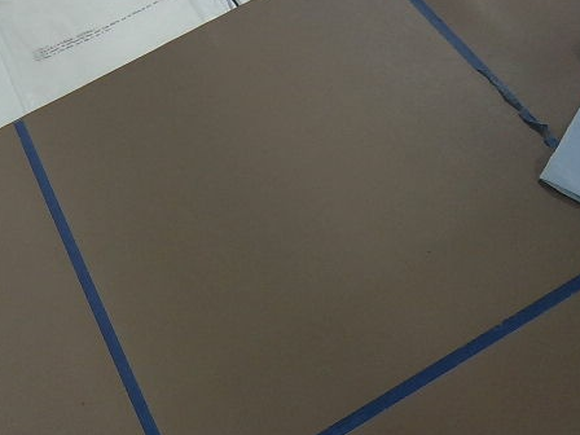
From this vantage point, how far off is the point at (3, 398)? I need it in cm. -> 47.1 cm
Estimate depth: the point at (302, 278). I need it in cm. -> 49.3 cm
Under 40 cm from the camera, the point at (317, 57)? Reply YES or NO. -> NO
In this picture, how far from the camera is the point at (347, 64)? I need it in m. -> 0.577 m
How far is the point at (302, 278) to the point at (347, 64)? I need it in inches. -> 8.6 in
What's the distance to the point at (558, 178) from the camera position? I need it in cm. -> 50.8 cm
